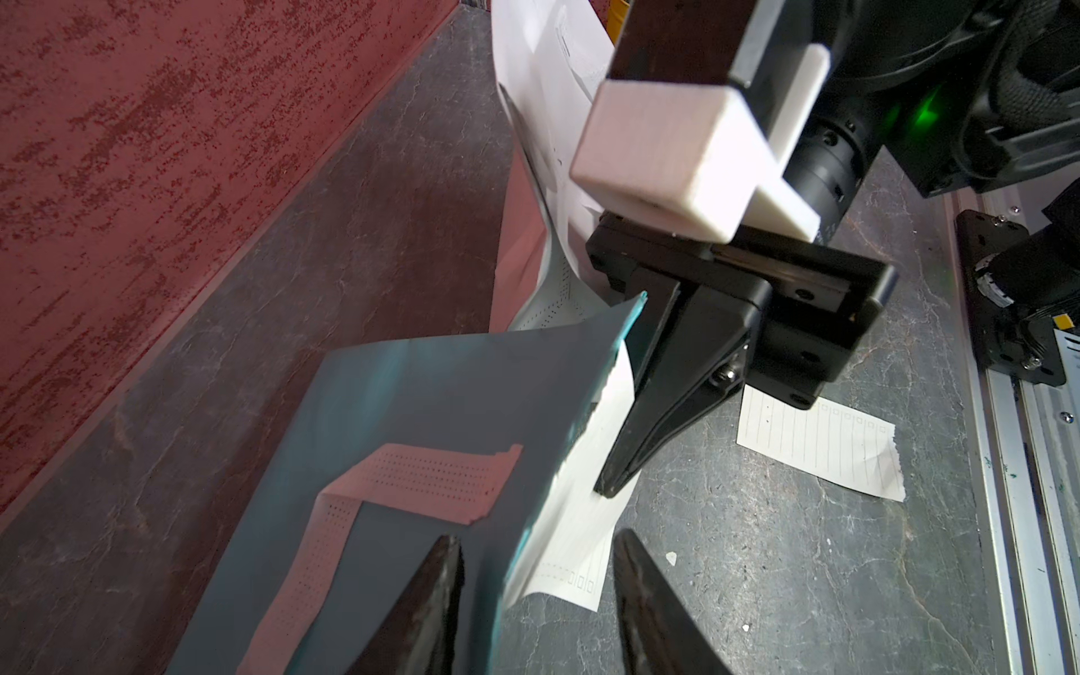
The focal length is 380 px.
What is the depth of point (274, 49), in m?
0.38
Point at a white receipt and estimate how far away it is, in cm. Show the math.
Position in the image: (830, 439)
Opposite edges: (813, 474), (837, 403)
Span in the image = √((837 − 813)² + (474 − 403)²) = 75 px
Physical span ≈ 7.0 cm
Depth = focal length × physical span ÷ span in the image = 380 × 7.0 ÷ 75 = 35.5 cm
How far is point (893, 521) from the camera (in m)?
0.31
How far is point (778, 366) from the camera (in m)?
0.15
